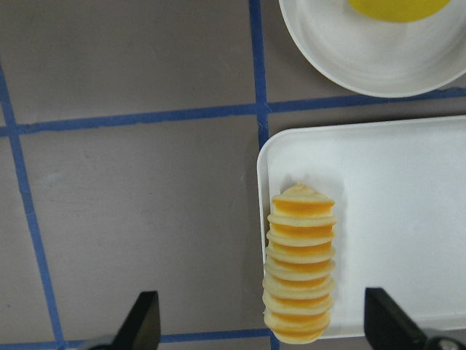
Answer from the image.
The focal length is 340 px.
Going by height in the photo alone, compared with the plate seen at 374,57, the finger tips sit lower.
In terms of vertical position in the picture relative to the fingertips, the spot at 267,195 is further up.
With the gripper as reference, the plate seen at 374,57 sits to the right.
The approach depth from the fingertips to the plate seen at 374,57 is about 15.1 cm.
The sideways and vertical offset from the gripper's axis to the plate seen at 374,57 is 10.9 cm to the right and 14.6 cm up.
